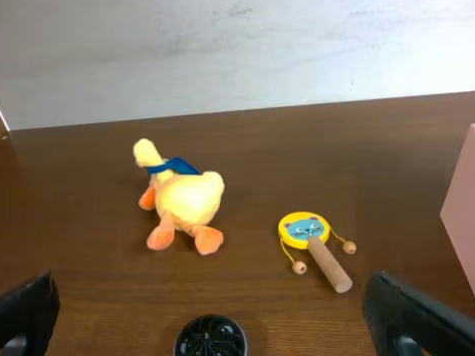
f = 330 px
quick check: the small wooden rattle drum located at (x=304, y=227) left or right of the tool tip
right

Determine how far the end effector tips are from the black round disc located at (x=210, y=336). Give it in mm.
162 millimetres

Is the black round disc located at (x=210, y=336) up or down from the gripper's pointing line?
down

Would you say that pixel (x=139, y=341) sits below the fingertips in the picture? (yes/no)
yes

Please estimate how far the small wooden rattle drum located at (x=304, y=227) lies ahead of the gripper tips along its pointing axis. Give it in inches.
8.0 inches

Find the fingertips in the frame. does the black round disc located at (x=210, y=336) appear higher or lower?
lower

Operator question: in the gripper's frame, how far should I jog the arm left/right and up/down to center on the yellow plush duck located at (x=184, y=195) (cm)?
left 3.0 centimetres, down 9.3 centimetres

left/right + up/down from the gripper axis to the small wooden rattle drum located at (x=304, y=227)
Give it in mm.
right 92 millimetres, down 119 millimetres

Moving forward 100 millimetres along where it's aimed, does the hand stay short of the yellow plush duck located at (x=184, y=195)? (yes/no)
yes

